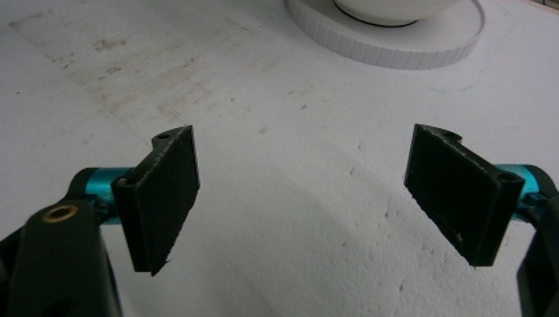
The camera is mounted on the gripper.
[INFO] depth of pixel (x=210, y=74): 191 millimeters
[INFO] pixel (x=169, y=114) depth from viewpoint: 167 millimeters
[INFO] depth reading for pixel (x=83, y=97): 170 millimeters
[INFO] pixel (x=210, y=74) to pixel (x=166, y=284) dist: 131 millimeters
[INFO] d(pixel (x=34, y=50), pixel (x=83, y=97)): 64 millimeters
